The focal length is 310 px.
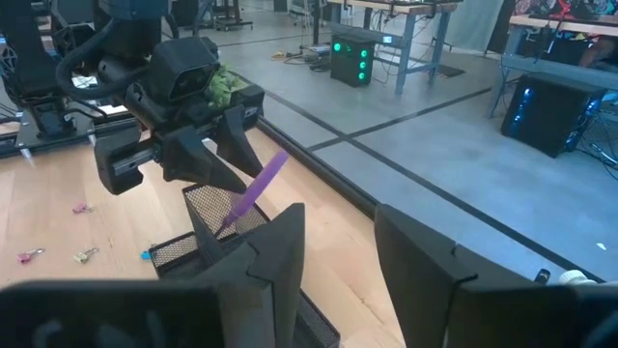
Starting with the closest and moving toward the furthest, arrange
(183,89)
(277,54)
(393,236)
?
(393,236)
(183,89)
(277,54)

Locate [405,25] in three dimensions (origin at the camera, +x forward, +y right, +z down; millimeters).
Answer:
(3087, 958, -1475)

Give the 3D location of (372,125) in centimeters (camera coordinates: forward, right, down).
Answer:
(276.6, 56.2, -43.5)

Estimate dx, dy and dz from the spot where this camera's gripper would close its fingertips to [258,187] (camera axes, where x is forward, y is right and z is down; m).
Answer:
(0.182, -0.057, -0.007)

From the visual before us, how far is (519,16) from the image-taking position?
247.7 centimetres

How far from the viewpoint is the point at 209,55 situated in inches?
10.98

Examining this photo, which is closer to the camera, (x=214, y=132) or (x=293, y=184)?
(x=214, y=132)

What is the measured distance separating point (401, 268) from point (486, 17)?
15.613 feet

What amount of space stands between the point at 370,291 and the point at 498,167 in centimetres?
225.7

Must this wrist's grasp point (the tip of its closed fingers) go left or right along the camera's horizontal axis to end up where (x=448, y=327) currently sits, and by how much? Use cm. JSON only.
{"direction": "right", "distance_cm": 1.7}

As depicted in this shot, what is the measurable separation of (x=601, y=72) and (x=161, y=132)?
119.37 inches

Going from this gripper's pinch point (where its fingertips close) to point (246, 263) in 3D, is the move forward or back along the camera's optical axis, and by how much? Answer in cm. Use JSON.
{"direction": "back", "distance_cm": 4.2}

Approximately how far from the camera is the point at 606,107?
2403 millimetres

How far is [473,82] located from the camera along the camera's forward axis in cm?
376.9

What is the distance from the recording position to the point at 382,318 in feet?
1.06

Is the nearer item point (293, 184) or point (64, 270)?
point (64, 270)

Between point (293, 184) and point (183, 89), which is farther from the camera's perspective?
point (293, 184)

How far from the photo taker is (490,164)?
7.301ft

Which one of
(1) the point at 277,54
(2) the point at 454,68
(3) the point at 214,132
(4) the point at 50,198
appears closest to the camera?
(3) the point at 214,132

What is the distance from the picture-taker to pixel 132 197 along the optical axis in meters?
0.48

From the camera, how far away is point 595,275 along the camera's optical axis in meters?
1.43

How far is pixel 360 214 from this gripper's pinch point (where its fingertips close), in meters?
0.36

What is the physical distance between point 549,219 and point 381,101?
1908mm

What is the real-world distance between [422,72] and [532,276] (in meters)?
3.03

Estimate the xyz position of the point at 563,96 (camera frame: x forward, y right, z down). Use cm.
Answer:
(220.6, 181.7, -55.7)

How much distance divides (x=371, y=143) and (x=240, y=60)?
284.1 cm

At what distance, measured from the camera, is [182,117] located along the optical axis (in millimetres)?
289
